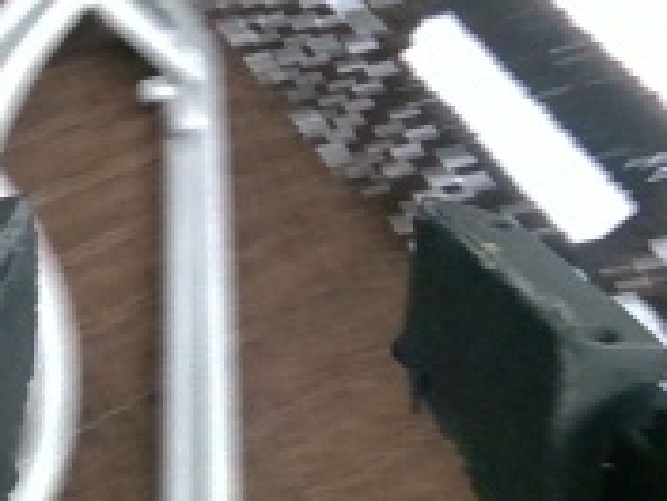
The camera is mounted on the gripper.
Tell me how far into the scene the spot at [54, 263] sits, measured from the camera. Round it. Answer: 27 cm.
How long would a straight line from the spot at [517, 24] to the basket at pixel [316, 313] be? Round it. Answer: 11 cm.
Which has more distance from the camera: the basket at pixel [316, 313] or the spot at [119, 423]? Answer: The basket at pixel [316, 313].
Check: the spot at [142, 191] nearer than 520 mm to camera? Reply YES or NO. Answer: YES.
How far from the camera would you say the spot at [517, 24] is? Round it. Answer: 24 cm.
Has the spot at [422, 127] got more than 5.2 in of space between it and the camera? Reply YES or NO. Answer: YES.
